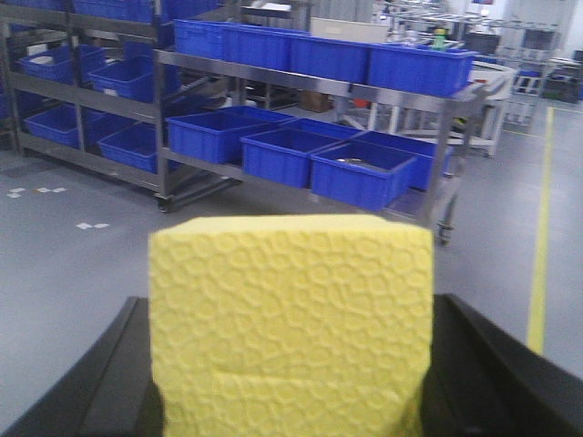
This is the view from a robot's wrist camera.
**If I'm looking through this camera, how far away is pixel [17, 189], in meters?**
Roughly 2.708 m from the viewpoint.

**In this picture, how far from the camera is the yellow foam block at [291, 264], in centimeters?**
It's 8.2 cm away.

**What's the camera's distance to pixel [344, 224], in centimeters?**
It's about 8.3 cm away.

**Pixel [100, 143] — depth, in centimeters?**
Roughly 273.2 cm from the viewpoint.

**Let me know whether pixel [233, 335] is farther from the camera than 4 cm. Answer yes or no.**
yes

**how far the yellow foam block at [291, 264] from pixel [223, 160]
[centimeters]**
Approximately 224.3 cm.

